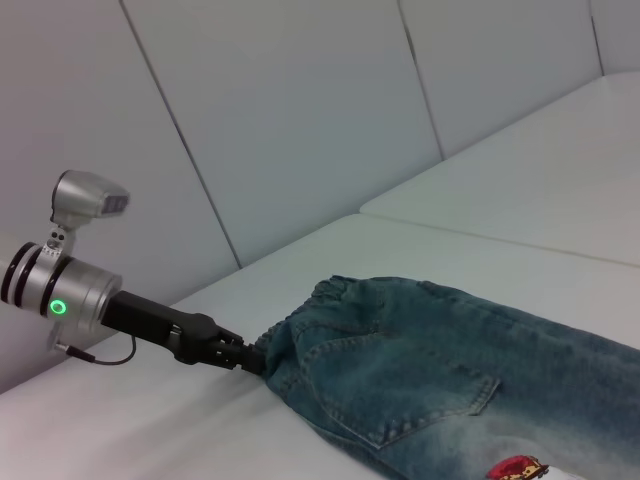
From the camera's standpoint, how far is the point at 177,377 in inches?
25.60

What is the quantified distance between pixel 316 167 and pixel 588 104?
0.48 meters

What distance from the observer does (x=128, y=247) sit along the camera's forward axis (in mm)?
840

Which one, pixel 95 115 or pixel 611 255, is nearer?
pixel 611 255

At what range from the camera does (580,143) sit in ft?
2.87

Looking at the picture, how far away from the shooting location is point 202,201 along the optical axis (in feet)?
2.86

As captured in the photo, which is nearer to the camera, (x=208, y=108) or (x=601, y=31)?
(x=208, y=108)

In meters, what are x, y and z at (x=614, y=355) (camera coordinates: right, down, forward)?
(0.196, 0.078, 0.416)

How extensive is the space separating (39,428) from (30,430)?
0.039 ft

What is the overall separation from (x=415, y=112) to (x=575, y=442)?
2.340 feet

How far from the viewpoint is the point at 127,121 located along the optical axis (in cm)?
80.4

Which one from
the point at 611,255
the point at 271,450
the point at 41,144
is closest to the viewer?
the point at 271,450

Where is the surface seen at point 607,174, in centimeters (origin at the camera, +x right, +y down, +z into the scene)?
(34.0, -8.1, 73.9)

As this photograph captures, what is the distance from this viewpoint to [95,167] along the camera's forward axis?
797 millimetres

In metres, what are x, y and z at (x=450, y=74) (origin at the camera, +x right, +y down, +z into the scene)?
(0.206, -0.278, 1.011)

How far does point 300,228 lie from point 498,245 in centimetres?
36.5

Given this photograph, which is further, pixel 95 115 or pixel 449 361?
pixel 95 115

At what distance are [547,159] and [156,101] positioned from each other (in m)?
0.55

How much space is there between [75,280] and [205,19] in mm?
462

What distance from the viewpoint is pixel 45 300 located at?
49.7cm

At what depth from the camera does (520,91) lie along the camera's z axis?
1081mm

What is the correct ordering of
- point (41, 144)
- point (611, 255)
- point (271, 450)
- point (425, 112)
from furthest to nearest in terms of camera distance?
point (425, 112) → point (41, 144) → point (611, 255) → point (271, 450)

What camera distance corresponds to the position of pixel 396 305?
1.850ft
